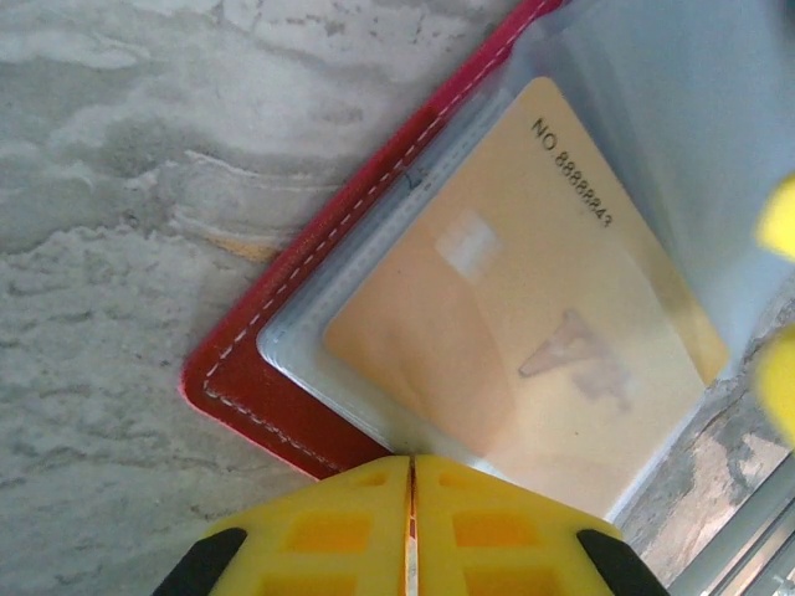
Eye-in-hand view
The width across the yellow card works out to five centimetres.
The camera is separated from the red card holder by seven centimetres.
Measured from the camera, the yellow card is nine centimetres away.
